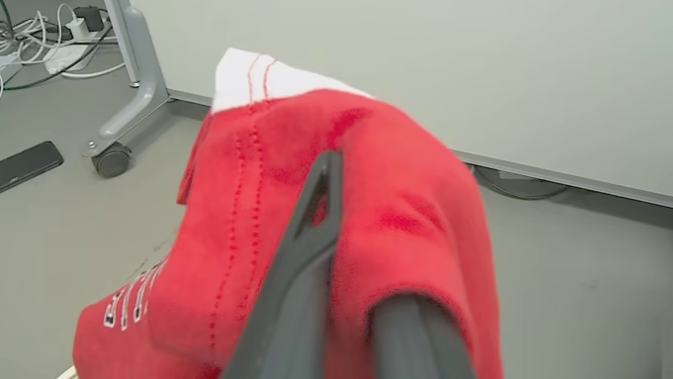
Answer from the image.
Find a dark phone. Give the pixel, then the depth in centimetres.
Answer: <12, 169>, 89.6 centimetres
distance camera the spot at pixel <147, 112>
Answer: The spot at pixel <147, 112> sits about 91.1 centimetres away.
Give the depth of the red cloth at <268, 184> relative to the camera.
Answer: Maybe 10.0 centimetres.
Depth estimate for the spot at pixel <613, 110>, please.
Answer: 61.8 centimetres, roughly.
